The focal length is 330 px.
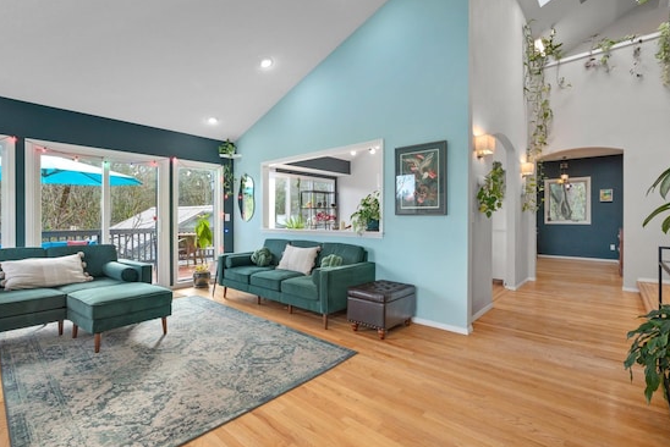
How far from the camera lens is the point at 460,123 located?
339 cm

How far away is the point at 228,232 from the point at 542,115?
633 cm

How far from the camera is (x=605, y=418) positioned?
193cm

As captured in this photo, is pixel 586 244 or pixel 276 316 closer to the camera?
pixel 276 316

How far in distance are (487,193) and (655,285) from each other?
3551mm

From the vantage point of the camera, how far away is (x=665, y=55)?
4890 millimetres

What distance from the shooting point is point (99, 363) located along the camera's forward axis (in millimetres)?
2791

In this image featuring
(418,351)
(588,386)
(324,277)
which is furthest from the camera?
(324,277)

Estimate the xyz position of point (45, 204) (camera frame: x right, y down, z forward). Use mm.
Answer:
(-3800, -246, 4553)

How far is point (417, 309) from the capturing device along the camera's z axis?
372 cm

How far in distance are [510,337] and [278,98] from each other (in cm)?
464

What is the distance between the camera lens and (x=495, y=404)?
2104 mm

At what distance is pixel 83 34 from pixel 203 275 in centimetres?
356

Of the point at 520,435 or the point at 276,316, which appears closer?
the point at 520,435

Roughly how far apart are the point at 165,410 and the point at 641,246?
6.76m

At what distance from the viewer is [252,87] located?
4.98 m

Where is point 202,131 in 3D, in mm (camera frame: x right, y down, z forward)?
(-2266, -1581, 5864)

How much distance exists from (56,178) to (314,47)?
383 centimetres

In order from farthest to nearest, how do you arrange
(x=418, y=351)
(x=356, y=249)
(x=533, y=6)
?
1. (x=533, y=6)
2. (x=356, y=249)
3. (x=418, y=351)

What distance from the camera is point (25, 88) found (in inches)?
161

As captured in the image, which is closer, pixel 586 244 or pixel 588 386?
pixel 588 386

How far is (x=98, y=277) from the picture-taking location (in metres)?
4.08

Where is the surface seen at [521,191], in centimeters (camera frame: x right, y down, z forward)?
(330, -57, 581)
